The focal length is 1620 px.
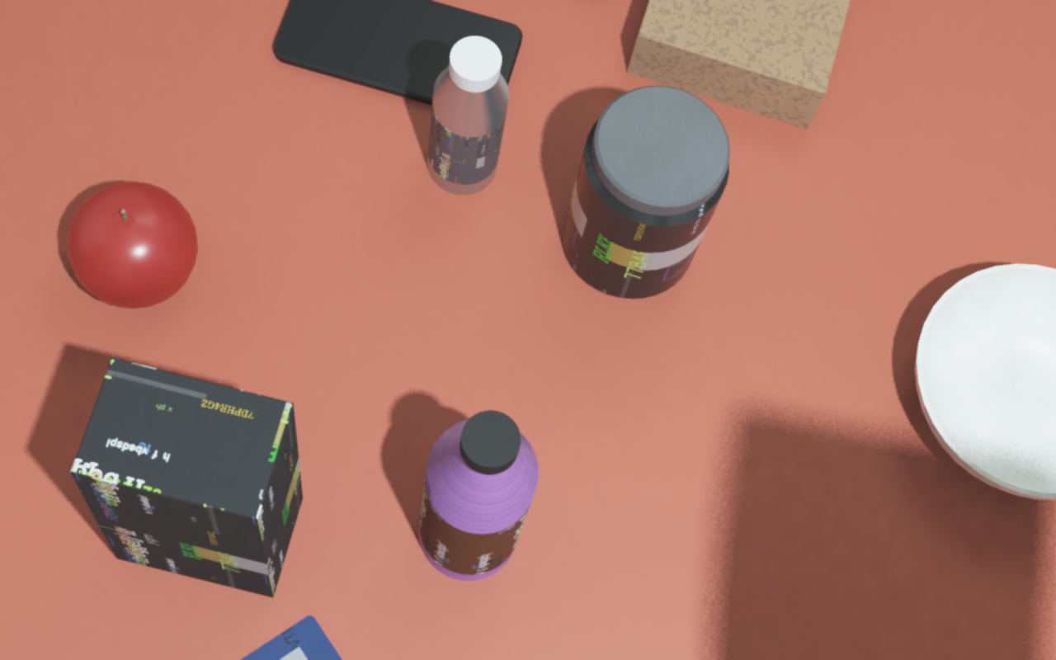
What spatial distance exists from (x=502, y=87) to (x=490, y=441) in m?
0.259

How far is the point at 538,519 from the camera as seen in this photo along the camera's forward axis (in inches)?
38.45

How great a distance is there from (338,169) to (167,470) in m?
0.318

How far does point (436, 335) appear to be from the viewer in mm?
1015

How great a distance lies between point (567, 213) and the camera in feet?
3.367

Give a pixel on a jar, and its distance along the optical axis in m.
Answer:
(645,191), 0.919 m

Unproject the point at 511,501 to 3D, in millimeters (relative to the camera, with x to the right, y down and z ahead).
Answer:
(-8, 89, 839)

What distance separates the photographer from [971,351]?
1041mm

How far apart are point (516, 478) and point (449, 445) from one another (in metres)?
0.039

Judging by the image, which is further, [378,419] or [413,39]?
[413,39]

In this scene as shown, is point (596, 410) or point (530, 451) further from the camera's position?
point (596, 410)

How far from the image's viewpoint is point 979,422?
1025 millimetres

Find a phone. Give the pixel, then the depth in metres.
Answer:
(386, 41), 1.083 metres

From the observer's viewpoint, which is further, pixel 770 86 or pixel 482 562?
pixel 770 86

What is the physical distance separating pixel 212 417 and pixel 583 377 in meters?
0.285

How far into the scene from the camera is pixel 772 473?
1.003 m

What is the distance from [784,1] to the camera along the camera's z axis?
1.078 meters

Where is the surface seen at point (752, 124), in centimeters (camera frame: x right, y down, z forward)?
(15.2, -13.8, 109.6)

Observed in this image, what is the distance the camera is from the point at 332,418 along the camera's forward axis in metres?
0.988
